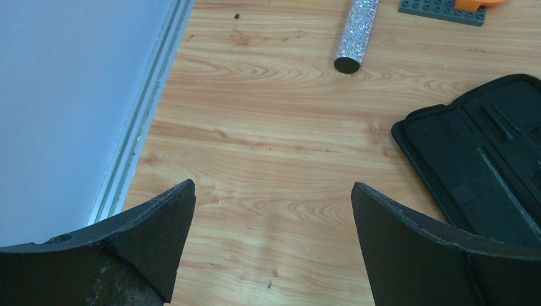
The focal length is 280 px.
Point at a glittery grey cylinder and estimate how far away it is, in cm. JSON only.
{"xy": [357, 29], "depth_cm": 39.8}
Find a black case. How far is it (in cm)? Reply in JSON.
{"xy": [468, 140], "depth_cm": 35.2}
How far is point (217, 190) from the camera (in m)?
0.367
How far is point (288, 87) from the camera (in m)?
0.415
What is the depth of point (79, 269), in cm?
6.0
